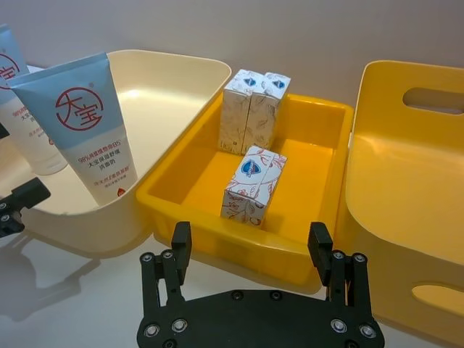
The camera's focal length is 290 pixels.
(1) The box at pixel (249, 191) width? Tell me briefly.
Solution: My estimate is 3.4 centimeters.
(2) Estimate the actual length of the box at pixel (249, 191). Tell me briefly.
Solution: It measures roughly 6.6 centimeters.
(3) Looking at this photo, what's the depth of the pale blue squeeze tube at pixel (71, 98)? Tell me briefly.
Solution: The pale blue squeeze tube at pixel (71, 98) sits about 23.5 centimeters away.
